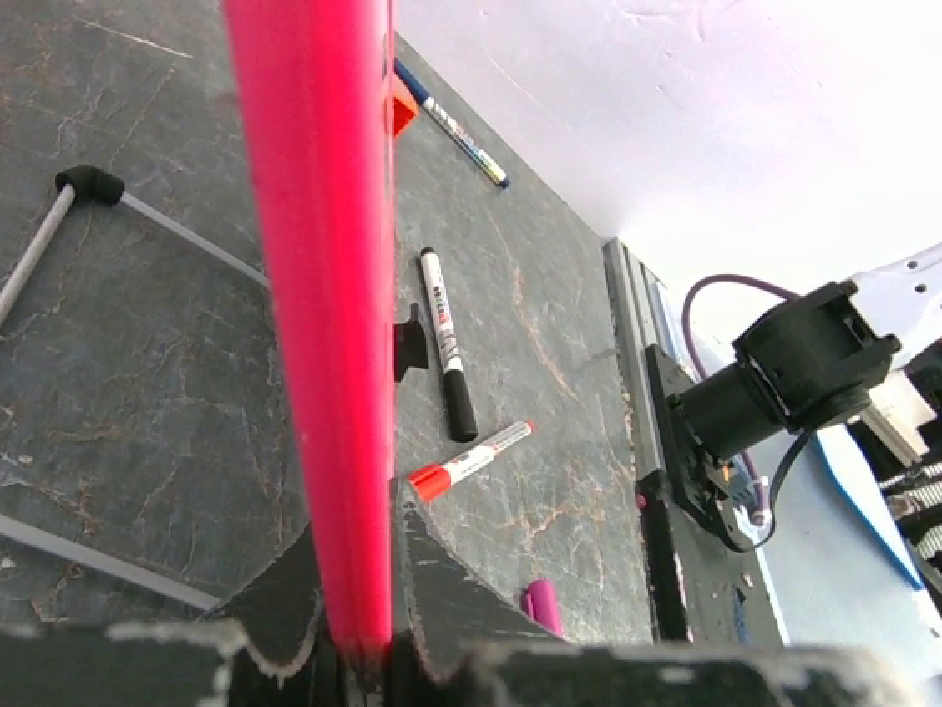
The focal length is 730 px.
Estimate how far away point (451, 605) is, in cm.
8.3
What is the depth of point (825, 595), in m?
0.613
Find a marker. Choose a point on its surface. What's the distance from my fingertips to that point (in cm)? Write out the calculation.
Where the fingertips would meet: at (369, 493), depth: about 14.9 cm
Marker: at (433, 109), depth: about 60.6 cm
Ahead = object depth - fingertip depth = 60.6 - 14.9 = 45.7 cm
Right of the fingertips: about 4.7 cm
Down from the fingertips: about -26.6 cm
Distance = sqrt(ahead^2 + right^2 + down^2) = sqrt(45.7^2 + 4.7^2 + (-26.6)^2) = 53.1 cm
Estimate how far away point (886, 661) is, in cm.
62.7
